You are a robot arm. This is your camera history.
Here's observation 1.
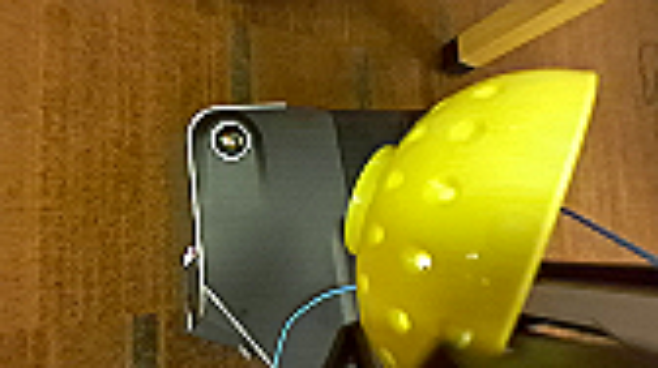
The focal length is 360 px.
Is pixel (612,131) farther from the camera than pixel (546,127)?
yes
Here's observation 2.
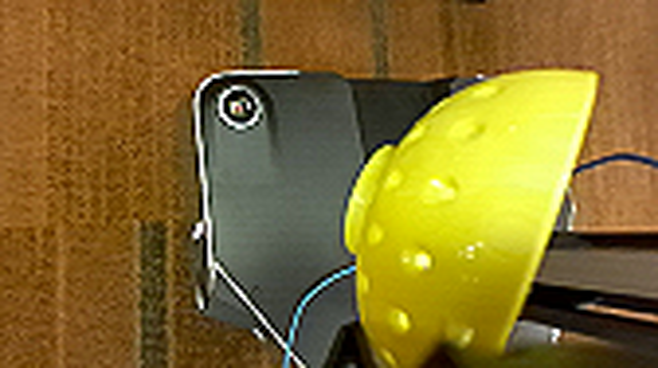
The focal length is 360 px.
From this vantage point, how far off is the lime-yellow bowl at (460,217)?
3.5 in
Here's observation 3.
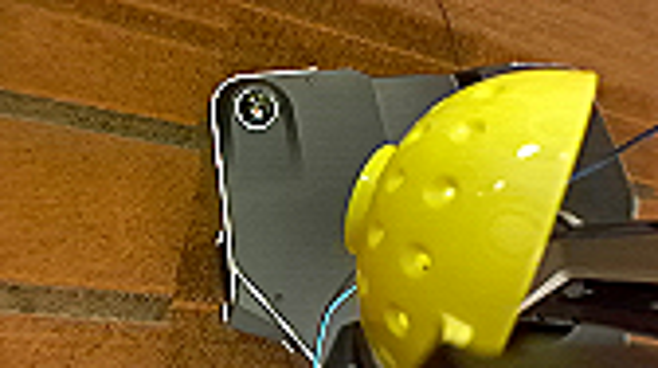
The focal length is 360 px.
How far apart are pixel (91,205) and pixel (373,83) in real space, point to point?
21.4 in
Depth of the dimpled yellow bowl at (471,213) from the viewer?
2.9 in
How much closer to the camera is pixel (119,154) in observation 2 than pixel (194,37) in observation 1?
4.1 in
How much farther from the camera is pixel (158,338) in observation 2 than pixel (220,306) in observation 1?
7.9 in
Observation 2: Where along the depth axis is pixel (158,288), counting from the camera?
26.3 in
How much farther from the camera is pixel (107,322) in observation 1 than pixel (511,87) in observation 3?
22.5 in
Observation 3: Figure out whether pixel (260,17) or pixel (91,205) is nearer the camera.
pixel (91,205)
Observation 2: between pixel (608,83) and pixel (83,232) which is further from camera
pixel (608,83)
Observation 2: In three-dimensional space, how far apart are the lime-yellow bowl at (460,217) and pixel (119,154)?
28.1 in
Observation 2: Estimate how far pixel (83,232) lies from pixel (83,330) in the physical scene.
6.8 in
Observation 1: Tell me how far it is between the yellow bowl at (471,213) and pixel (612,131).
72.2 in
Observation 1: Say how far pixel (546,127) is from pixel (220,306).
18.1 in
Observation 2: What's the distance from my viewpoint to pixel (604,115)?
49.2 in
